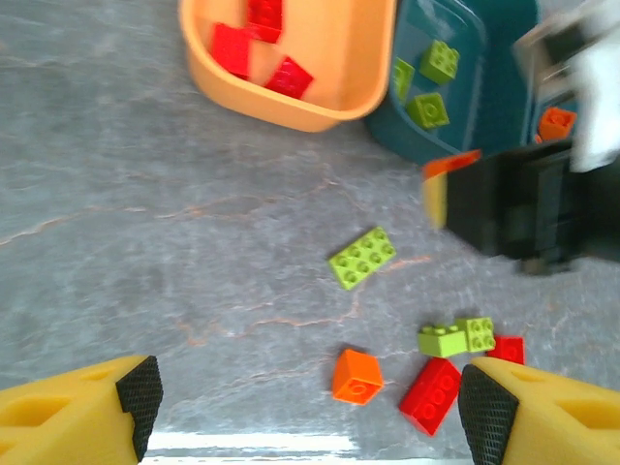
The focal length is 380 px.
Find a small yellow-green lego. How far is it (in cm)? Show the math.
Position in the image: (440, 60)
Opposite edges: (424, 53), (455, 71)
Size in the image = √((455 - 424)² + (71 - 53)²) = 36 px
Real size ≈ 3.8 cm
Depth = focal length × real size / size in the image = 380 × 3.8 / 36 = 40.1 cm
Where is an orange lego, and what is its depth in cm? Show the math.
Position in the image: (358, 382)
Opposite edges: (353, 402), (364, 354)
Size in the image = √((364 - 353)² + (402 - 354)²) = 49 px
Real size ≈ 4.1 cm
Depth = focal length × real size / size in the image = 380 × 4.1 / 49 = 31.8 cm
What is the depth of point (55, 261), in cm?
26.2
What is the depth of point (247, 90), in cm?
26.4
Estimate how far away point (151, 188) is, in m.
0.29
